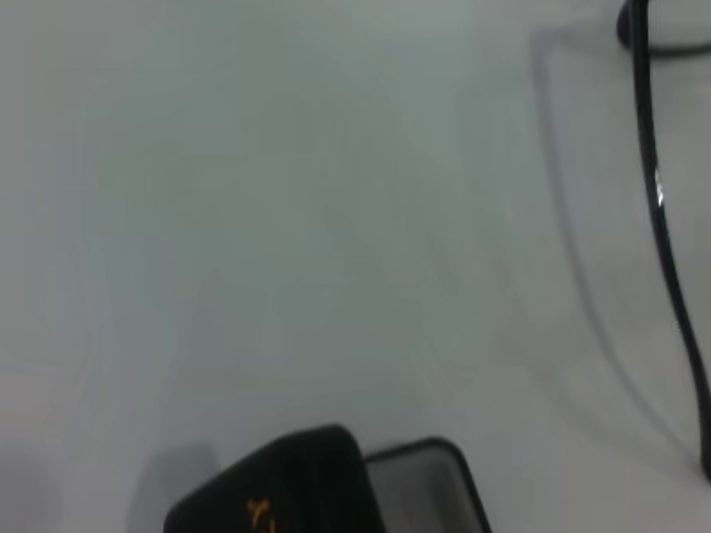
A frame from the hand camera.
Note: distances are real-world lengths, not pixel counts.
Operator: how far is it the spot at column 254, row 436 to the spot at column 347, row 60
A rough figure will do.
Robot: 126 millimetres
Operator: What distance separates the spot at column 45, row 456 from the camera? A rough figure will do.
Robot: 301 millimetres
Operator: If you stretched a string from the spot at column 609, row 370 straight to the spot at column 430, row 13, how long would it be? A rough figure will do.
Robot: 130 millimetres
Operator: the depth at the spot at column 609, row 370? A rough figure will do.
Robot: 345 millimetres
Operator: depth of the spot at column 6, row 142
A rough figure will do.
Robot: 325 millimetres
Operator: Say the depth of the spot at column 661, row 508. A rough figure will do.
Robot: 335 millimetres
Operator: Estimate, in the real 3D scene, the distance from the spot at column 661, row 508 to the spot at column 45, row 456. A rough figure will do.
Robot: 179 millimetres
